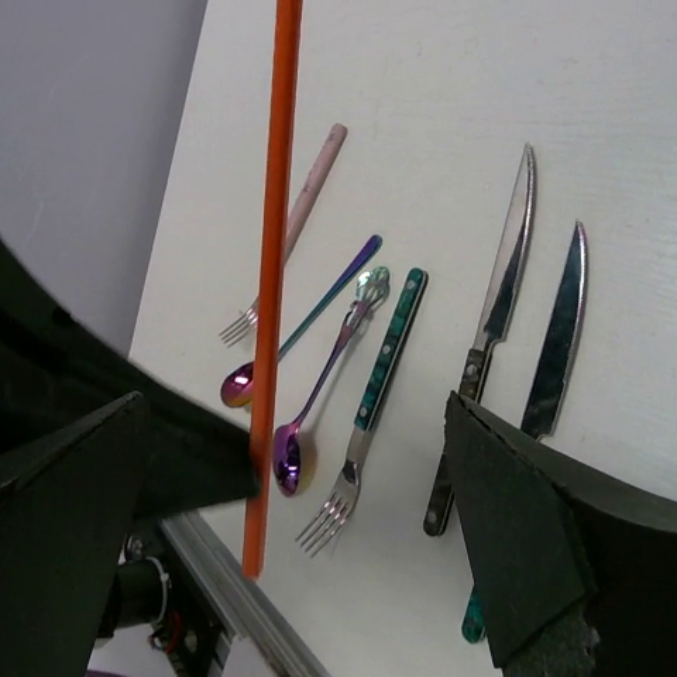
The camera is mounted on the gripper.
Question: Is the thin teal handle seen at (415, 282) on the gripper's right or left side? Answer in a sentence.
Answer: Compared with the jaws, the thin teal handle seen at (415, 282) is off to the right.

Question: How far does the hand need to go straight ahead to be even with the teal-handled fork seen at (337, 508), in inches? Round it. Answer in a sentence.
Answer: Ignoring sideways offset, the teal-handled fork seen at (337, 508) is ahead of the fingertips along the gripper's axis by 3 inches.

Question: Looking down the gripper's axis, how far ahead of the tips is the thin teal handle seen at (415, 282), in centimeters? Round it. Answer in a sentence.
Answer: The axial distance from the jaws to the thin teal handle seen at (415, 282) is 18 centimeters.

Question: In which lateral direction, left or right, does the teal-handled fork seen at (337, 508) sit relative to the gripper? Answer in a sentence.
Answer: To line up with the teal-handled fork seen at (337, 508), the gripper must shift right.

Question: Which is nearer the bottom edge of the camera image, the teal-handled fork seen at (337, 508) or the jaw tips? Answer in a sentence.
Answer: The teal-handled fork seen at (337, 508) is closer to the bottom edge than the jaw tips.

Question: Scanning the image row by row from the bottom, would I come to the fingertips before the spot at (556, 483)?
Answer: No.

